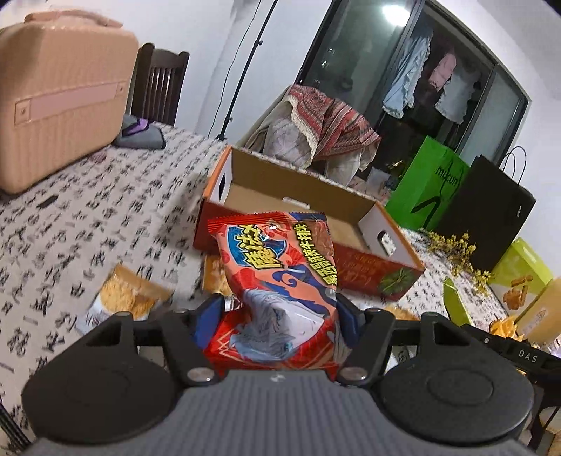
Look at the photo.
- I'd like the distance from the camera to the surface at (85, 123). [metres] Answer in a sentence.
- The image puts the surface at (85, 123) at a depth of 0.315 metres.
- Compute the depth of the surface at (456, 171) in camera coordinates. [metres] Tell me briefly.
- The surface at (456, 171) is at a depth of 0.627 metres.
- i need the depth for the surface at (291, 121)
[metres] Tell me briefly.
- The surface at (291, 121) sits 1.153 metres from the camera.
- From this vantage point, how far off is the surface at (439, 283), in metres? Answer in a sentence.
- The surface at (439, 283) has a depth from the camera of 0.507 metres.
- In three-dimensional space, how far apart are the surface at (291, 121) and the surface at (273, 172), in metres? Answer in a sentence.
- The segment joining the surface at (291, 121) and the surface at (273, 172) has a length of 0.779 metres.
- I need to know which is nearer the camera, the surface at (262, 152) or the surface at (273, 172). Answer in a sentence.
- Of the surface at (273, 172) and the surface at (262, 152), the one nearer the lens is the surface at (273, 172).
- Camera distance of the surface at (279, 35), in metres? Answer in a sentence.
- The surface at (279, 35) lies at roughly 1.426 metres from the camera.
